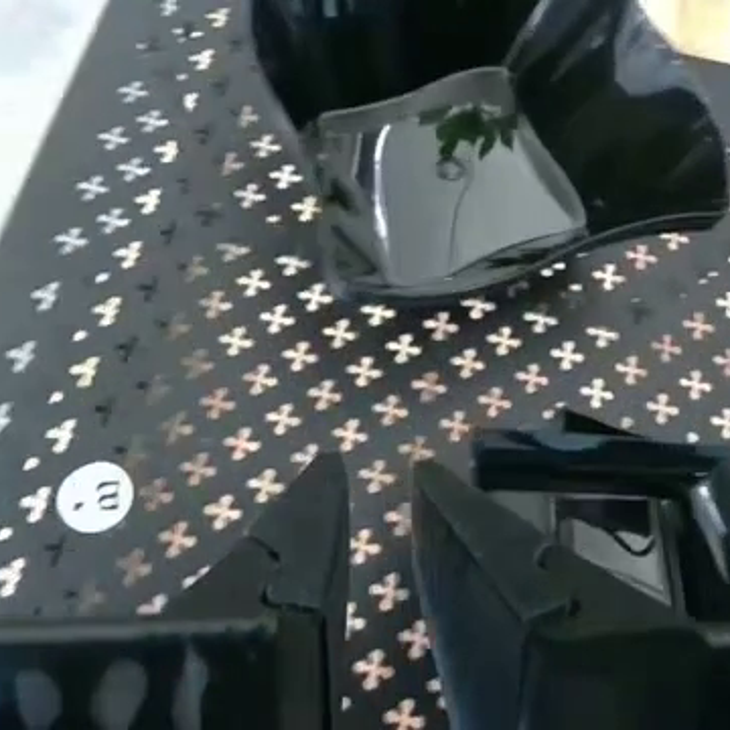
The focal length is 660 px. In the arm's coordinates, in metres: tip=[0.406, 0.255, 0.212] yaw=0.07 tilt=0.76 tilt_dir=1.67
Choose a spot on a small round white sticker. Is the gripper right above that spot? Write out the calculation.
Small round white sticker: pixel (94, 493)
Going straight down, the gripper lands at: (379, 529)
Error right in the picture: about -0.064 m
Error up in the picture: about 0.007 m
Picture right, in the arm's axes = (cos(yaw), sin(yaw)) = (cos(0.07), sin(0.07)) = (0.998, 0.070)
Picture up, in the arm's axes = (-sin(yaw), cos(yaw)) = (-0.070, 0.998)
Move = error right * picture right + error up * picture up = -0.064 * (0.998, 0.070) + 0.007 * (-0.070, 0.998) = (-0.064, 0.003) m
Target = tip + move = (0.406, 0.255) + (-0.064, 0.003) = (0.342, 0.258) m
Distance to move = sqrt((-0.064)^2 + 0.003^2) = 0.064 m
Lined up (within 0.02 m)? 0.064 >= 0.02, so no
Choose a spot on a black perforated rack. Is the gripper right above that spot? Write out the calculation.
Black perforated rack: pixel (201, 345)
Going straight down, the gripper lands at: (379, 529)
Error right in the picture: about -0.042 m
Error up in the picture: about 0.043 m
Picture right, in the arm's axes = (cos(yaw), sin(yaw)) = (cos(0.07), sin(0.07)) = (0.998, 0.070)
Picture up, in the arm's axes = (-sin(yaw), cos(yaw)) = (-0.070, 0.998)
Move = error right * picture right + error up * picture up = -0.042 * (0.998, 0.070) + 0.043 * (-0.070, 0.998) = (-0.045, 0.040) m
Target = tip + move = (0.406, 0.255) + (-0.045, 0.040) = (0.361, 0.295) m
Distance to move = sqrt((-0.045)^2 + 0.040^2) = 0.060 m
Lined up (within 0.02 m)? 0.060 >= 0.02, so no
